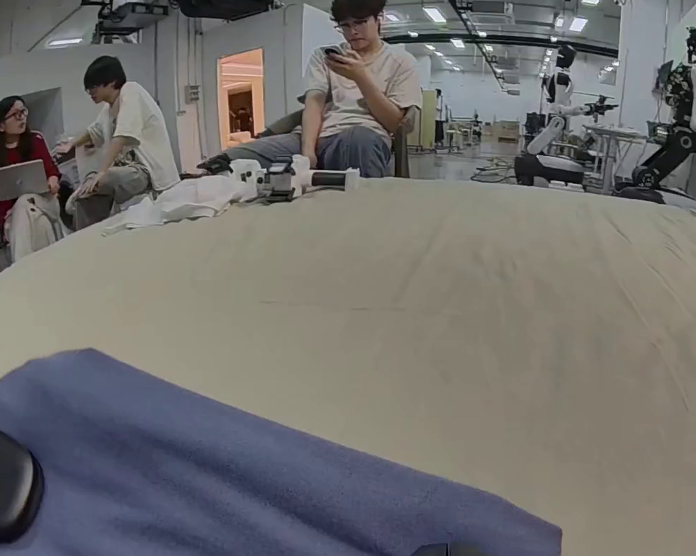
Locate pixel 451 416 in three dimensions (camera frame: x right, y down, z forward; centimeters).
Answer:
(5.3, 7.2, 19.6)

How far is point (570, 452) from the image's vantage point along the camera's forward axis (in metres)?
0.158

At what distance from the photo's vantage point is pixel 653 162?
205.8 cm

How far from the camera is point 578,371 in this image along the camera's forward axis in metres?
0.216

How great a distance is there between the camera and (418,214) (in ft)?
2.073

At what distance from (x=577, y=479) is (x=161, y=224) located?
2.832 ft

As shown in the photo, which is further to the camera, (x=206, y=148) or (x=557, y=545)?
(x=206, y=148)

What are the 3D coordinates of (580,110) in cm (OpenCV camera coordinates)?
(207.5, -175.2, 328.8)

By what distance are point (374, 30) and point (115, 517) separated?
1784 mm

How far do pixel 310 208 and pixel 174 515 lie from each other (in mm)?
626

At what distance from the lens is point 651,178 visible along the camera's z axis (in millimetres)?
2080

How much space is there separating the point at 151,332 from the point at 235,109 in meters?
8.136

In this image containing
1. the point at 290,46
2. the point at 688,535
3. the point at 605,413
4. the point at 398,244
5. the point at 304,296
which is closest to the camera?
the point at 688,535

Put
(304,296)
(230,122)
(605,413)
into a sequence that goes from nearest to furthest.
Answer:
(605,413)
(304,296)
(230,122)

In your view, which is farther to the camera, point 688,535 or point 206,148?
point 206,148

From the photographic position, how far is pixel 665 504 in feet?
0.381

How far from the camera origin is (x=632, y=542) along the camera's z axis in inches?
4.14

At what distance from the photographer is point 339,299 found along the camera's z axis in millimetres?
344

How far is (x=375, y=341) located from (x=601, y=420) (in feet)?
0.512

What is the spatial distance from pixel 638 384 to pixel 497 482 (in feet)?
0.414

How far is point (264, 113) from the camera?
726.6 centimetres

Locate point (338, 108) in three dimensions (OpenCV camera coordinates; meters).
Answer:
(-0.068, -0.691, 1.589)

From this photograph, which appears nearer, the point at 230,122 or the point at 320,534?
the point at 320,534
